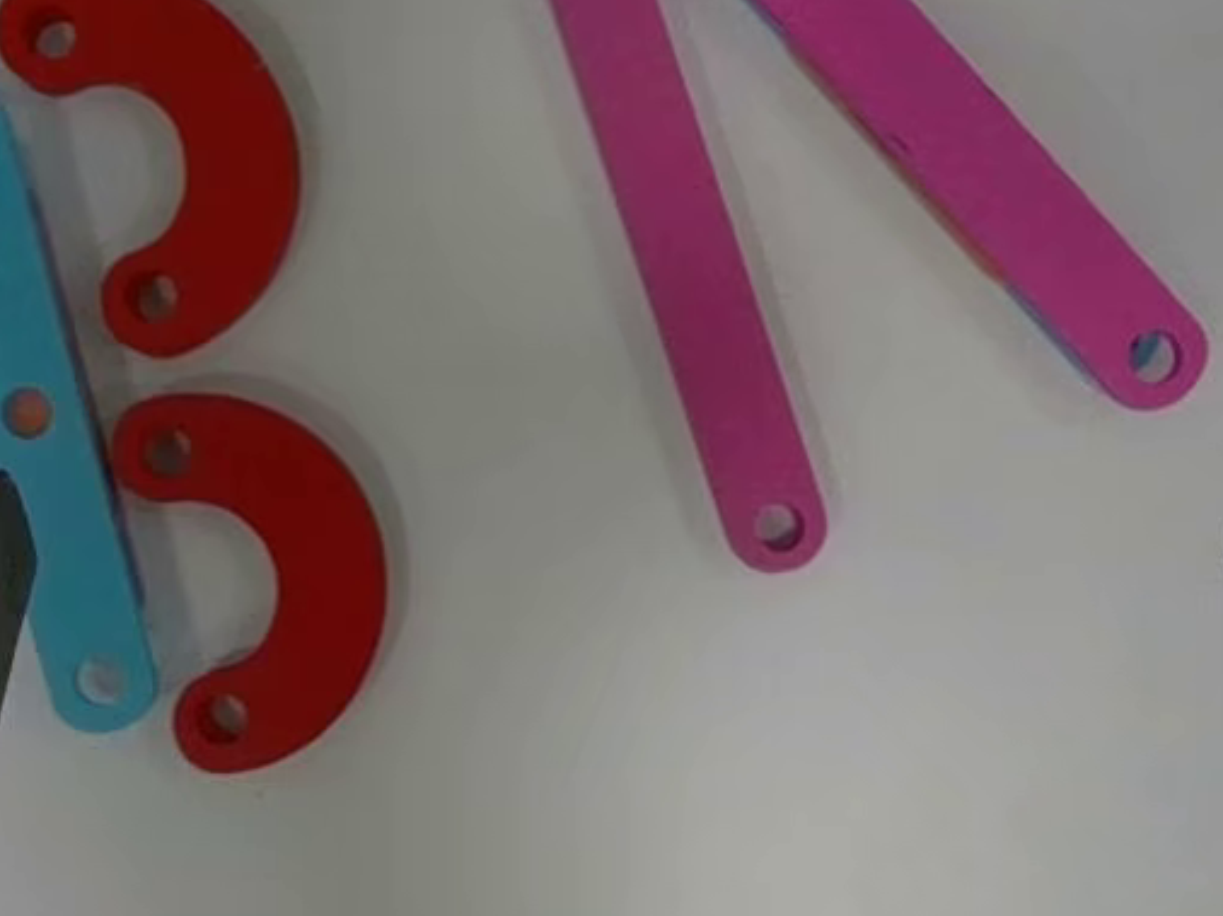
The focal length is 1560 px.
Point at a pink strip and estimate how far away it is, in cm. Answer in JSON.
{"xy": [856, 30], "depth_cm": 27.9}
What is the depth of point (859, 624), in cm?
29.5
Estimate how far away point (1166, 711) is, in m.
0.295
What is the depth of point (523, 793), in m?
0.298
